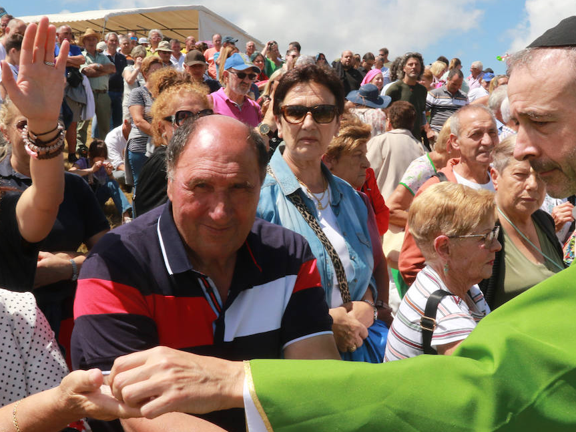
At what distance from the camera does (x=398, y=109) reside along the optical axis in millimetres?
7257

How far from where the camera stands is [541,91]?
1924 mm

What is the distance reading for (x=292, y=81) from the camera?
399 cm

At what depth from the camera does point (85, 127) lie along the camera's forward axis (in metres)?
11.5

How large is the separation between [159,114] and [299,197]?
143 cm

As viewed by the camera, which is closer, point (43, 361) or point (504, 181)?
point (43, 361)

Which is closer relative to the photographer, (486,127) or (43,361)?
(43,361)

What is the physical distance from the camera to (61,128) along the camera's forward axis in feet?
9.49

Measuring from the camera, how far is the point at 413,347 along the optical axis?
2.98 m

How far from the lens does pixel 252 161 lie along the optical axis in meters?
2.60

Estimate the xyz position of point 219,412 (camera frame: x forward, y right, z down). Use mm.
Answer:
(2280, -231, 664)

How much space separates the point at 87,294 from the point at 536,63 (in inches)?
64.2

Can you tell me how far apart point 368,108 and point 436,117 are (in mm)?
2302

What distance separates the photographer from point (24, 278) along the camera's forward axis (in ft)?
9.61

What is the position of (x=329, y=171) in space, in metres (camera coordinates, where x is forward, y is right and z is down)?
(3.89, 0.24, -0.26)

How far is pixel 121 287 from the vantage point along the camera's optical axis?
7.50 ft

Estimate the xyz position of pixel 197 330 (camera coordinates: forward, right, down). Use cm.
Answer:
(235, -31, 40)

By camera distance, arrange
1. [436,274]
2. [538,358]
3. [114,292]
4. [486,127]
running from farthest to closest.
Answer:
[486,127], [436,274], [114,292], [538,358]

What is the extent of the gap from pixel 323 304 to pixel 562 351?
1220 mm

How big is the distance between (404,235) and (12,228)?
7.93ft

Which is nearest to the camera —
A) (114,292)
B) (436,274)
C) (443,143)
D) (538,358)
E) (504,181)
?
(538,358)

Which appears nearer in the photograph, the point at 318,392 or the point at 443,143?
the point at 318,392

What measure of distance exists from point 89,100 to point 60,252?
22.8ft
